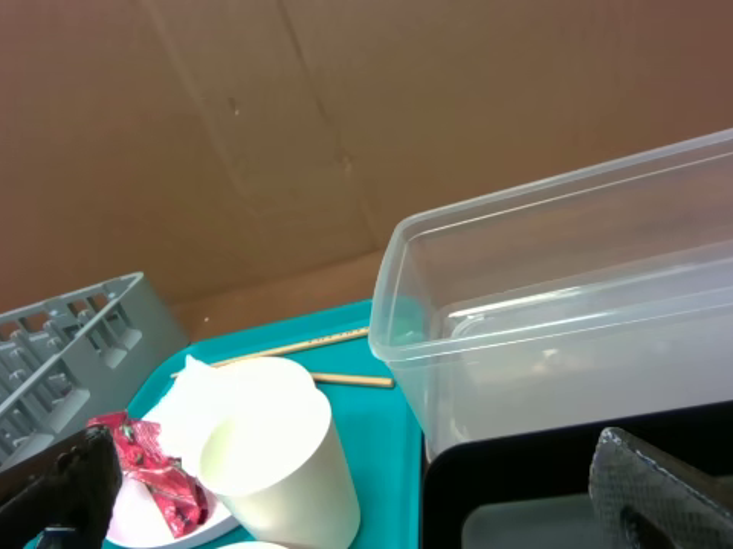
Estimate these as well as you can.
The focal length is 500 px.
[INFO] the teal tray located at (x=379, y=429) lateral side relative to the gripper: right
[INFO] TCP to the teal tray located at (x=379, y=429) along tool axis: 8.1 in
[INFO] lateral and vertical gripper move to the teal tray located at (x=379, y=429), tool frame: right by 0.7 in, down by 7.1 in
